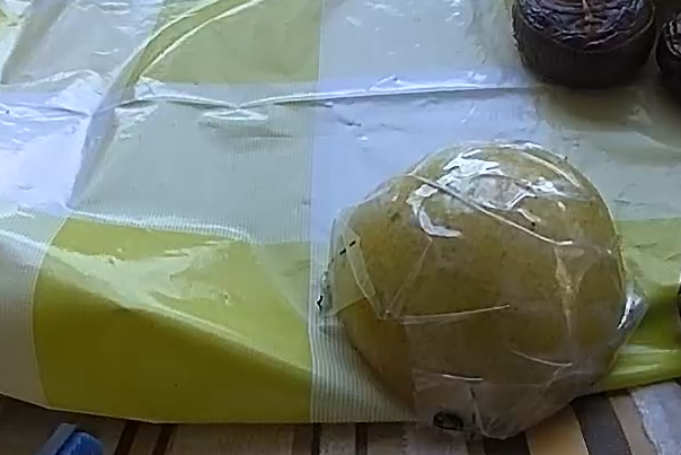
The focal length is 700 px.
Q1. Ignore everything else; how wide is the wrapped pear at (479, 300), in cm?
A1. 5.6 cm.

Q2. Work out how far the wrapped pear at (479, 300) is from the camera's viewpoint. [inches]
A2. 4.6 in.

